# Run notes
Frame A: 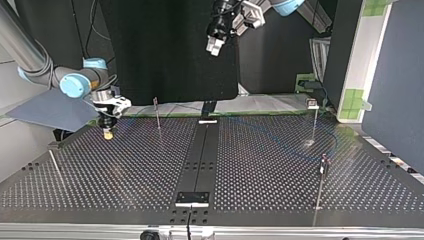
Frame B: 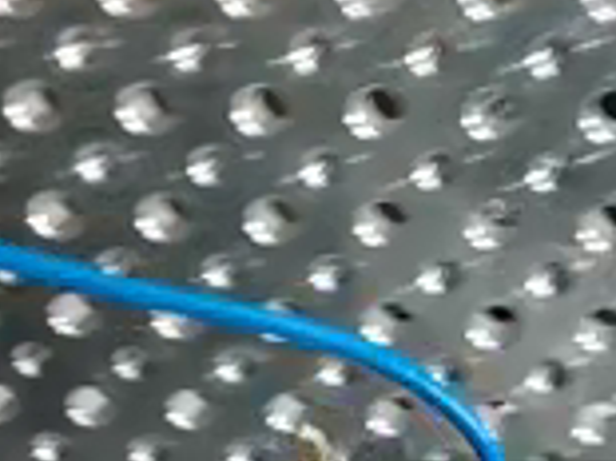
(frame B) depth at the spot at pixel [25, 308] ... 241 mm
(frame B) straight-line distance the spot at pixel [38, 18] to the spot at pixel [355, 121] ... 55 mm
